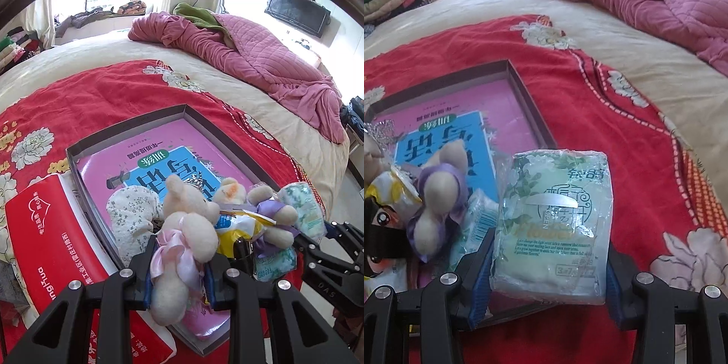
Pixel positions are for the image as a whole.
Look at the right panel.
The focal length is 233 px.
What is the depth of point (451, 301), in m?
0.07
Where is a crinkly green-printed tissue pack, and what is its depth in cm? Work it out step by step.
Pixel: (552, 224)
Edges: (497, 220), (609, 230)
Span in the image = √((609 − 497)² + (230 − 220)²) = 112 px
True span ≈ 5.1 cm
Distance = focal length × true span ÷ span in the image = 233 × 5.1 ÷ 112 = 10.6 cm
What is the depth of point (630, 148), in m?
0.22
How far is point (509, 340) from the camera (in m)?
0.12
